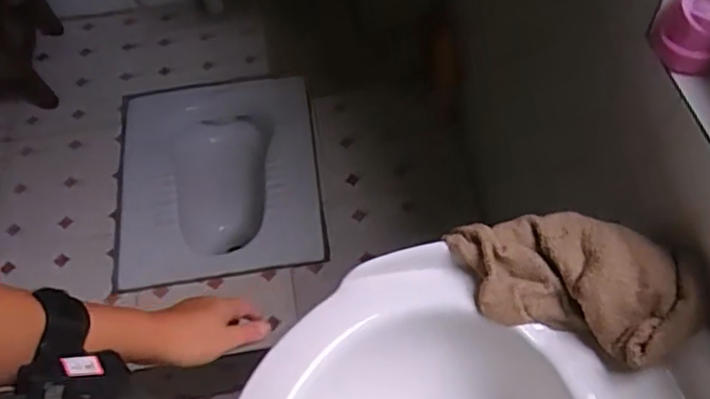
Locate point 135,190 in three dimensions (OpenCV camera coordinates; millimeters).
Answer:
(-466, -20, 1457)

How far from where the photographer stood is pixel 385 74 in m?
1.568

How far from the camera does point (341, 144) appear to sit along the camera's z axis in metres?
1.483

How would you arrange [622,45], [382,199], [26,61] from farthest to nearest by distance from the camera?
1. [26,61]
2. [382,199]
3. [622,45]

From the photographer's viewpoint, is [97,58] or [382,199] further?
[97,58]

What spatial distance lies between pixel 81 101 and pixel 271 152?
18.60 inches

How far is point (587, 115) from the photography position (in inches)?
54.67

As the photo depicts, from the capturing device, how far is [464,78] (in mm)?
1446

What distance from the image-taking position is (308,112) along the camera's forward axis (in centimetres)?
144.9

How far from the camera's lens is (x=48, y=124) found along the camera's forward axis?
5.054 ft

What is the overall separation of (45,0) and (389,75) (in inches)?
32.14

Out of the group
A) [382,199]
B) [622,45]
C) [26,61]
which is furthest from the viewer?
[26,61]

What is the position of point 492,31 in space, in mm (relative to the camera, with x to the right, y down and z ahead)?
(273, -333, 1323)

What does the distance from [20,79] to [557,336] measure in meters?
1.435

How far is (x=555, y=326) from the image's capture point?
2.035ft

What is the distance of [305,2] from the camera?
157.6 centimetres

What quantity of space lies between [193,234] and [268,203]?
279 mm

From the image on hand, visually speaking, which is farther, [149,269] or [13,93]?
[13,93]

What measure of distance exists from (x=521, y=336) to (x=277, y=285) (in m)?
0.801

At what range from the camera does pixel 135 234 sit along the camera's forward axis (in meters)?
1.383

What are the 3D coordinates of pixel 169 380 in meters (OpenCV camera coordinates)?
(-0.359, 0.350, 1.333)

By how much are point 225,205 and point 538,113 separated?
75.8 centimetres

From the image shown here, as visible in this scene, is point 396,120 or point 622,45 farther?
point 396,120
